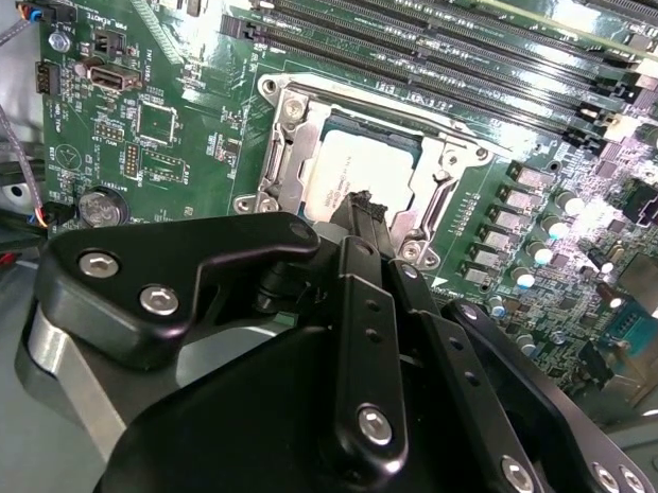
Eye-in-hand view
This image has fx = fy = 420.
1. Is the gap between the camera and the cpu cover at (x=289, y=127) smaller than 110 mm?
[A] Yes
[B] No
B
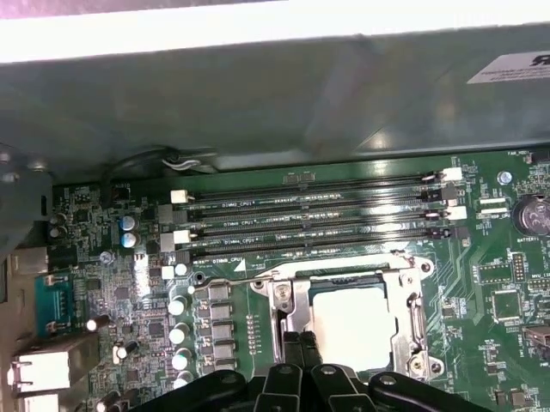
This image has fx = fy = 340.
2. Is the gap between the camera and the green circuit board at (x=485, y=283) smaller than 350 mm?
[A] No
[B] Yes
B
